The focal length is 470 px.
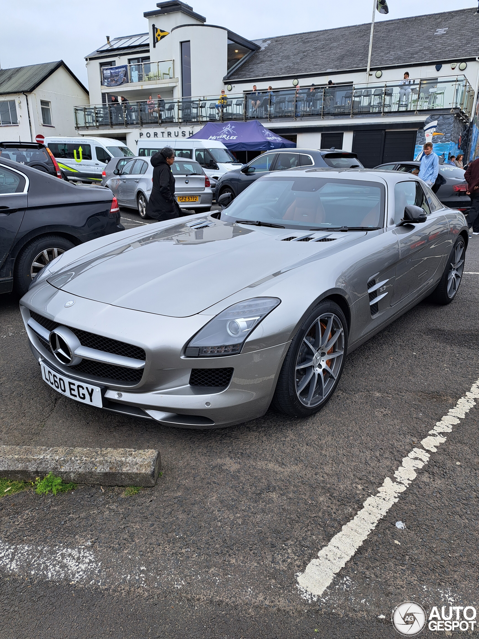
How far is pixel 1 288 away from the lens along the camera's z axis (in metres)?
4.66

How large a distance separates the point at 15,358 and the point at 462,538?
10.9 feet

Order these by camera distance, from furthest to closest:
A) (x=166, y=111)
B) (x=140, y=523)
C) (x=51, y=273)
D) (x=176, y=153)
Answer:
1. (x=166, y=111)
2. (x=176, y=153)
3. (x=51, y=273)
4. (x=140, y=523)

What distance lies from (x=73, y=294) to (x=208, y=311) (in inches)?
35.0

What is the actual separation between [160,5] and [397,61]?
16.3 meters

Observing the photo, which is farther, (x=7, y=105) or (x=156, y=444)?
(x=7, y=105)

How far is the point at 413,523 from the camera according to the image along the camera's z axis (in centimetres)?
210

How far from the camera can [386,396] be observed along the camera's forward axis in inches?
128

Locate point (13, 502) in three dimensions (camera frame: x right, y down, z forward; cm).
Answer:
(-106, 85, 220)

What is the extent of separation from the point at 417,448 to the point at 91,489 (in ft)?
5.79

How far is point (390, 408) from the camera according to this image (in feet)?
10.1

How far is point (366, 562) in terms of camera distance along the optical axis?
1.89 meters

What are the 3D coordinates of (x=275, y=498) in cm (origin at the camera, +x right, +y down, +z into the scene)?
(17, 86, 225)

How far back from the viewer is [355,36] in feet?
92.1

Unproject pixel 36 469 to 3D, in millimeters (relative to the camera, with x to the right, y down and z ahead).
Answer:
(-987, 729, 2283)

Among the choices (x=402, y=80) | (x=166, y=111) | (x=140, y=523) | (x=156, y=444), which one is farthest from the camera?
(x=166, y=111)

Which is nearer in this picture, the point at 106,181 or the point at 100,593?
the point at 100,593

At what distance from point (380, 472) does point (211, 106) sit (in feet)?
84.7

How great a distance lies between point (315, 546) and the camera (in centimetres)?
196

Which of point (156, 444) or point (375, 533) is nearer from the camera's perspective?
point (375, 533)

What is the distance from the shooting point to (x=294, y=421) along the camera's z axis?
9.50 feet

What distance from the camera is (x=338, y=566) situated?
6.12 feet

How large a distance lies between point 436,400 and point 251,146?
17276 millimetres
